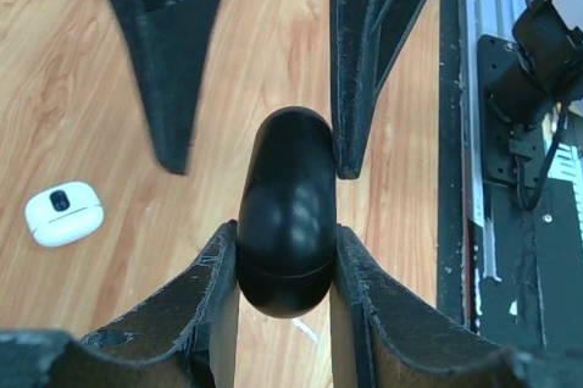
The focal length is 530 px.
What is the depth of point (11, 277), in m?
0.388
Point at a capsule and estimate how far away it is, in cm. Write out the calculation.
Location: (288, 204)
Edges: (239, 212), (336, 212)
Apparent span = 336 - 239 = 97 px
Physical span ≈ 2.3 cm
Depth = focal length · physical span / apparent span = 530 · 2.3 / 97 = 12.6 cm
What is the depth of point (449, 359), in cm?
6.5
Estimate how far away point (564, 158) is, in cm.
57.1
